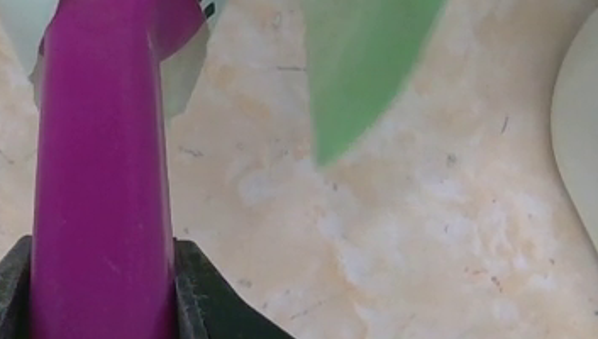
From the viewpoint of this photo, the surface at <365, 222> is 13.4 inches away.
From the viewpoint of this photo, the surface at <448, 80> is 13.9 inches away.
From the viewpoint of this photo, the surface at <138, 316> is 4.3 inches away.
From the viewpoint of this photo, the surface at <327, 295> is 13.3 inches away.
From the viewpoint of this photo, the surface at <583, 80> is 12.8 inches away.
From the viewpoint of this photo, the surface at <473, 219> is 14.1 inches away.
